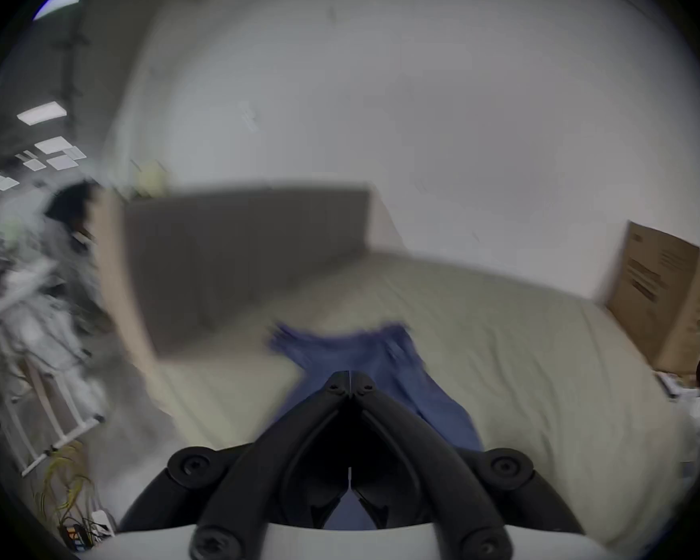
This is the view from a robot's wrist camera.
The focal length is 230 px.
* **pixel (x=355, y=253) range from camera:** 1161 mm
* **larger camera distance pixel (x=376, y=347) or pixel (x=353, y=320):** Pixel (x=353, y=320)
* **pixel (x=394, y=262) camera range:** 1128 mm
* **lens-to-pixel (x=416, y=289) distance:** 831 mm
* **pixel (x=457, y=251) depth value:** 1116 mm
